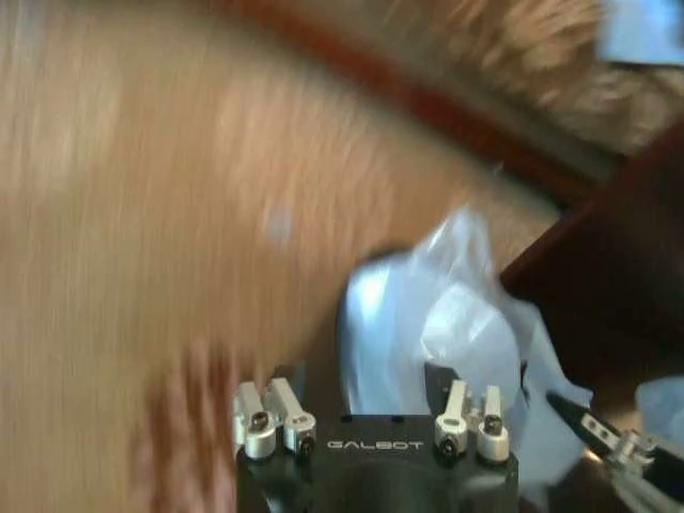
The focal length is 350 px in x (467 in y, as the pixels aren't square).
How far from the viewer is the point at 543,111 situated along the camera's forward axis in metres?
0.833

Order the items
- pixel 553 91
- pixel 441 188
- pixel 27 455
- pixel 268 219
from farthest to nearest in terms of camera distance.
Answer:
pixel 441 188
pixel 553 91
pixel 268 219
pixel 27 455

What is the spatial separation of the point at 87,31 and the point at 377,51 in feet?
1.907

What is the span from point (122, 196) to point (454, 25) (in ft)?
2.160

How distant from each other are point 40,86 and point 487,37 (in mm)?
810

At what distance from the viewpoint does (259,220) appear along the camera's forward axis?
0.648 meters

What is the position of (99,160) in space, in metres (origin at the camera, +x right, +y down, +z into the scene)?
(-0.393, -0.118, 0.549)

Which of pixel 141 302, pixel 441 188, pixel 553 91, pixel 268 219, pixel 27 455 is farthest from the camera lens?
pixel 441 188

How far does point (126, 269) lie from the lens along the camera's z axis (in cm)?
50.5

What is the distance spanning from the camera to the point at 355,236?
2.466 feet

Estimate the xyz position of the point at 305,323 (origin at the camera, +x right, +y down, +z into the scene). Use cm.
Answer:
(-7.3, 8.4, 61.4)

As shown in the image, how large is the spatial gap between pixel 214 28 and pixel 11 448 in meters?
0.697

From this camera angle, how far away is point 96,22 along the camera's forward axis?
2.124 ft

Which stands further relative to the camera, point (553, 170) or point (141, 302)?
point (553, 170)

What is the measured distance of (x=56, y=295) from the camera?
453mm

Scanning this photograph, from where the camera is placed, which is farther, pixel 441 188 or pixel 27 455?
pixel 441 188

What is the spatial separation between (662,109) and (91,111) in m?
1.249

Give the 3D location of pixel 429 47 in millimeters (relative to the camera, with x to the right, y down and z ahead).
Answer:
(192, -370, 806)

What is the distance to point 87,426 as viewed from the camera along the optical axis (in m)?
0.418

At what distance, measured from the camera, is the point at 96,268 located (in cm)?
48.8

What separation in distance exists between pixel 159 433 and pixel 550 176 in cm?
114.3

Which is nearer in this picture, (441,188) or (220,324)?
(220,324)

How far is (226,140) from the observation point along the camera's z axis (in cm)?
68.5
